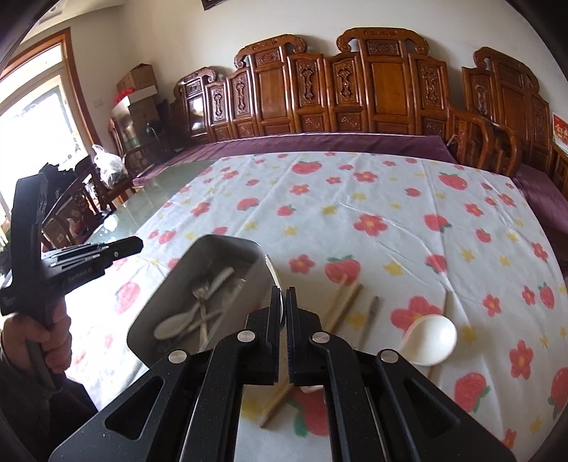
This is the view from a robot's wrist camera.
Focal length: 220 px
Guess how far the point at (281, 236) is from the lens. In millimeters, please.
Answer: Approx. 369 mm.
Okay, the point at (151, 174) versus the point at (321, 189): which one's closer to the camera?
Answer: The point at (321, 189).
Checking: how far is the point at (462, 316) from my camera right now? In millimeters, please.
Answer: Approx. 190 mm.
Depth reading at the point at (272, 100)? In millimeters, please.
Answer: Approx. 1175 mm.
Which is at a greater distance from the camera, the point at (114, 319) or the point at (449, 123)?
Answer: The point at (449, 123).
